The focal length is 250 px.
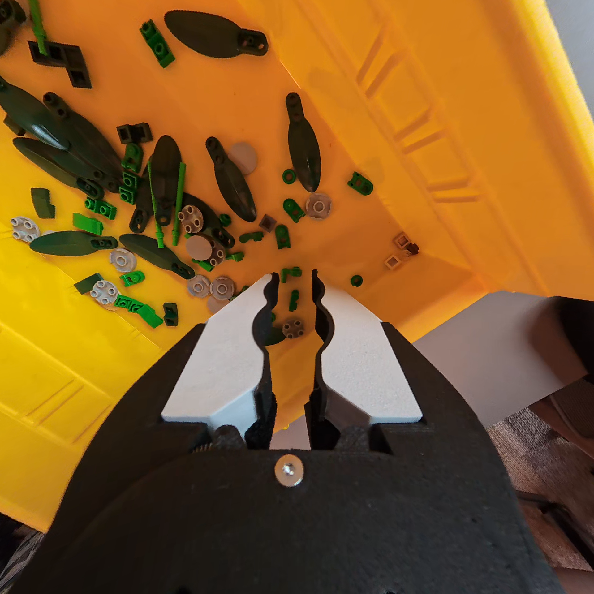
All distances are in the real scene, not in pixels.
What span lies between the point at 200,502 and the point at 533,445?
5.664 ft

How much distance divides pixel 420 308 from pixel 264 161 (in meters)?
0.115

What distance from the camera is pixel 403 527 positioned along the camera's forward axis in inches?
1.69

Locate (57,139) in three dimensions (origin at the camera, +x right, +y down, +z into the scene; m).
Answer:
(-0.124, -0.081, 0.129)

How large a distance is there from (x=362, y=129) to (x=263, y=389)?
0.112m

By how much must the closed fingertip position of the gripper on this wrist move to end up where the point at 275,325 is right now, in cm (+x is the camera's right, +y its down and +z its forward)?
(-1.5, 3.5, 2.5)

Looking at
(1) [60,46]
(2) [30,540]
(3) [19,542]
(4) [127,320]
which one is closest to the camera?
(1) [60,46]

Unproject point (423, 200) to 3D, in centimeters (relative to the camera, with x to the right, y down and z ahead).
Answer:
(5.5, -4.2, 10.8)

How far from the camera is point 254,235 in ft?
0.487

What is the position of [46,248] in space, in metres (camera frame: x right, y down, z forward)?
(-0.152, -0.030, 0.152)

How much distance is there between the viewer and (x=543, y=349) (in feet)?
0.605

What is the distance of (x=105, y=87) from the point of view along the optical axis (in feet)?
0.421

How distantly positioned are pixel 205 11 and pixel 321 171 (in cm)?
8.8

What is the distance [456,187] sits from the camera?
8.5 cm

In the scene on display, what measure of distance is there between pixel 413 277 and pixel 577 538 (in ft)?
6.987

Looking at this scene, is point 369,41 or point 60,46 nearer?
point 369,41

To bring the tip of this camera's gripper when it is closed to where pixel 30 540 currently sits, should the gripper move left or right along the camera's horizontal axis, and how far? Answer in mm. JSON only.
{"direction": "left", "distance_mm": 980}

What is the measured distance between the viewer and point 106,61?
0.125 m

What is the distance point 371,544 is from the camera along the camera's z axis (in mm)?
41

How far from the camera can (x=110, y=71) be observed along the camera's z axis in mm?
126

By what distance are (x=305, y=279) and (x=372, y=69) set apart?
0.107 m

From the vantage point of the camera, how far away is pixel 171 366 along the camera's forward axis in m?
0.078

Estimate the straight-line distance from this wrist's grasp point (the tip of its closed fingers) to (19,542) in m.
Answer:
1.674

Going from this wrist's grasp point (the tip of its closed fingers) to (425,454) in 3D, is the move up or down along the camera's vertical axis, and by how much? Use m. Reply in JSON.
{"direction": "down", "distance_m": 0.050}

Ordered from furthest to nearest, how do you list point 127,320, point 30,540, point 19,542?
point 19,542, point 30,540, point 127,320

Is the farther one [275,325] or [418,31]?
[275,325]

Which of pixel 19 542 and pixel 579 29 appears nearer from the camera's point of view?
pixel 579 29
